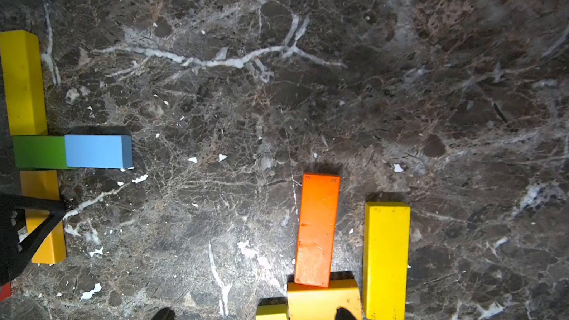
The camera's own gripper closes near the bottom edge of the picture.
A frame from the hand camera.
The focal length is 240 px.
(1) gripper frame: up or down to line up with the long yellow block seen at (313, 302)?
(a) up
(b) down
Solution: b
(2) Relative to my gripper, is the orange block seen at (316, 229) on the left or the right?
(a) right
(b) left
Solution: a
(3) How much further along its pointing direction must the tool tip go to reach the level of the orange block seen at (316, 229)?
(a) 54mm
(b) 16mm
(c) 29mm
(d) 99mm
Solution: d
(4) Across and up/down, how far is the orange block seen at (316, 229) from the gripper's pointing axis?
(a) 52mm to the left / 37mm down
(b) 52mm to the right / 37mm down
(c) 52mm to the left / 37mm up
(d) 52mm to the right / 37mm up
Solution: b
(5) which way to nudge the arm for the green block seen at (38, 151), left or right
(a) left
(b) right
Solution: a
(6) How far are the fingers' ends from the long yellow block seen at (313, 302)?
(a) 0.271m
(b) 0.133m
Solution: b
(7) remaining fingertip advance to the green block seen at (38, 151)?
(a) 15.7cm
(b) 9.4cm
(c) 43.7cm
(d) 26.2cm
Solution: a
